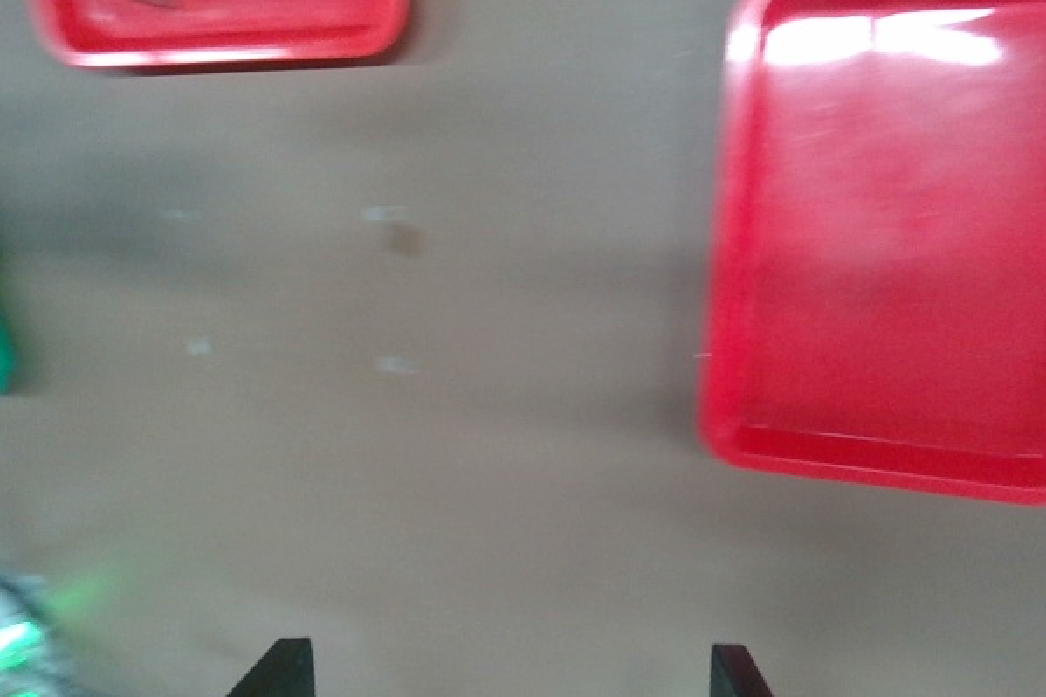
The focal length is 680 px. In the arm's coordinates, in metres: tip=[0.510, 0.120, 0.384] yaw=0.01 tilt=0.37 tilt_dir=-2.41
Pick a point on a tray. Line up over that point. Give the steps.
Tray: pixel (914, 331)
Spot straight below the gripper: (684, 317)
Error right in the picture ≈ 0.160 m
Error up in the picture ≈ 0.000 m
Picture right, in the arm's axes = (cos(yaw), sin(yaw)) = (cos(0.01), sin(0.01)) = (1.000, 0.010)
Picture up, in the arm's axes = (-sin(yaw), cos(yaw)) = (-0.010, 1.000)
Move = error right × picture right + error up × picture up = 0.160 × (1.000, 0.010) + 0.000 × (-0.010, 1.000) = (0.160, 0.002) m
Goal = tip + move = (0.510, 0.120) + (0.160, 0.002) = (0.670, 0.122) m
Distance to move = √(0.160² + 0.002²) = 0.160 m
Already lined up (within 0.02 m)? 0.160 ≥ 0.02, so no
